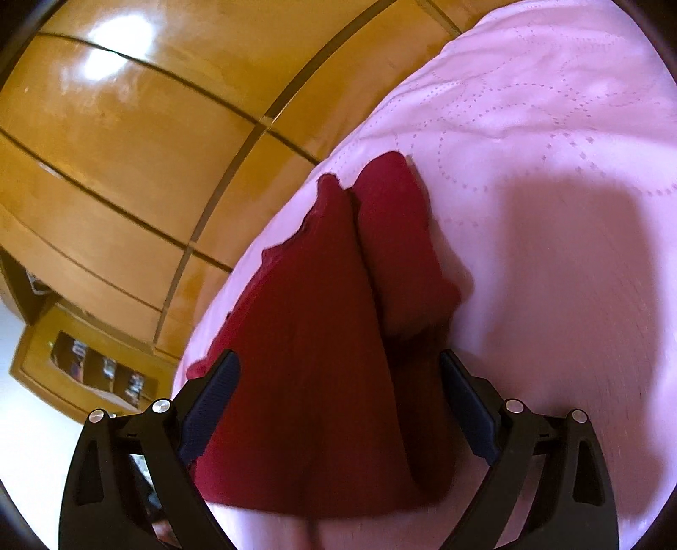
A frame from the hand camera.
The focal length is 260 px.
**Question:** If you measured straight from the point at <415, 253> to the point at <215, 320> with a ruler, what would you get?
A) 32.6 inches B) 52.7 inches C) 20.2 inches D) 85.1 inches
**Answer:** C)

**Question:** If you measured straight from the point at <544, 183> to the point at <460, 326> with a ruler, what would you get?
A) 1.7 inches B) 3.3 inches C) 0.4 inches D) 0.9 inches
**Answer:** B)

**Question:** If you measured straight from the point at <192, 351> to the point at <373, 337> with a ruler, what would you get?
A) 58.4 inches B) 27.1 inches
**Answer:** B)

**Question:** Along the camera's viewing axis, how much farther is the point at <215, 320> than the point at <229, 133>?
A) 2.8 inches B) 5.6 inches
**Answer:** B)

